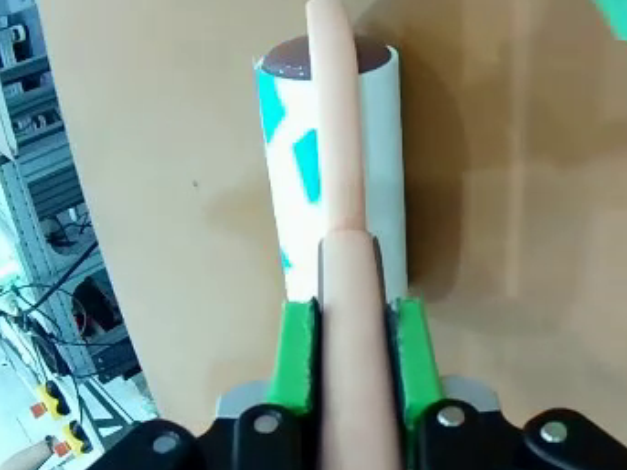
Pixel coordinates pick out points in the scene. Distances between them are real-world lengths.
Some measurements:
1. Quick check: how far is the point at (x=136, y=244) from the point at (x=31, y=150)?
102.7 centimetres
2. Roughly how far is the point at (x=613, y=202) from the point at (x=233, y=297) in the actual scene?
24.2 centimetres
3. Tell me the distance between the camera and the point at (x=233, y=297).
36.9 centimetres
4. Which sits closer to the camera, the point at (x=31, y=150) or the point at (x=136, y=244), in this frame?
the point at (x=136, y=244)
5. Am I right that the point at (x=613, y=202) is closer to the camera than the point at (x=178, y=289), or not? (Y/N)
Y
